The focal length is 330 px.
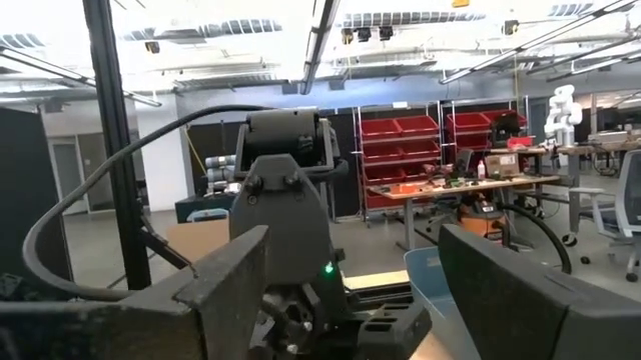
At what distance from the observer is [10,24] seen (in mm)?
3286

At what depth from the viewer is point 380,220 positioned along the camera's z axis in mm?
4674

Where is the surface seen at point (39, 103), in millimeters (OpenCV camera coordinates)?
(-3989, -1112, 4522)

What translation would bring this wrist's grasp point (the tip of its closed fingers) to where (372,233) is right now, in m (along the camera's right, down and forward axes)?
(0.632, 0.641, 4.041)

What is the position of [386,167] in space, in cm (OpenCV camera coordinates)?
(85.9, -19.5, 434.2)

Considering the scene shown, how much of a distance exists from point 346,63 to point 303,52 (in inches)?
30.29

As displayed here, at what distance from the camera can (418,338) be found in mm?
217

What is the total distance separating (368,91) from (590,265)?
11.896ft

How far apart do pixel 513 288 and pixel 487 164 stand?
12.429 ft

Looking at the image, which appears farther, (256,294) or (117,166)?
(117,166)

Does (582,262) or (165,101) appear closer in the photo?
(582,262)

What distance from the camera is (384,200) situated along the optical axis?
4.146 m

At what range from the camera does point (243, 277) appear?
80mm

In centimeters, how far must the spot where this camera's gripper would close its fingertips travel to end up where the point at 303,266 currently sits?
8.6

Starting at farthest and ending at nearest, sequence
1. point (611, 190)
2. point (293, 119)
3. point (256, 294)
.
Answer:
point (611, 190)
point (293, 119)
point (256, 294)

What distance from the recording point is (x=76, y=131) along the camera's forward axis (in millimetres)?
4586

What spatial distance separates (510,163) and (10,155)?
14.576 feet

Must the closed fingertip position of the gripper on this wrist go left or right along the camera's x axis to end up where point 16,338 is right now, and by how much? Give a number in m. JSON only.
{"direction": "left", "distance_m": 0.044}

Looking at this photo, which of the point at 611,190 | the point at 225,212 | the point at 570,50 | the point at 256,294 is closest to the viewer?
the point at 256,294

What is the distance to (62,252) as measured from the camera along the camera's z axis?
2.720 meters

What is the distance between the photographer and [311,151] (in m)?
0.263

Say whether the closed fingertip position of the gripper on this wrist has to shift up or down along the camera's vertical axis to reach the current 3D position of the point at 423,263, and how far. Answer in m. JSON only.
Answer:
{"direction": "down", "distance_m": 0.155}

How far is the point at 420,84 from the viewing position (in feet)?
16.997

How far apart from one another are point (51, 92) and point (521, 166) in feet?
20.518

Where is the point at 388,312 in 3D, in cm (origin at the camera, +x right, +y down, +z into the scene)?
(4.9, 9.6, 23.8)

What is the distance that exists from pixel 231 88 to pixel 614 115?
5.304m

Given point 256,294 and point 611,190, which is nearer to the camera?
point 256,294
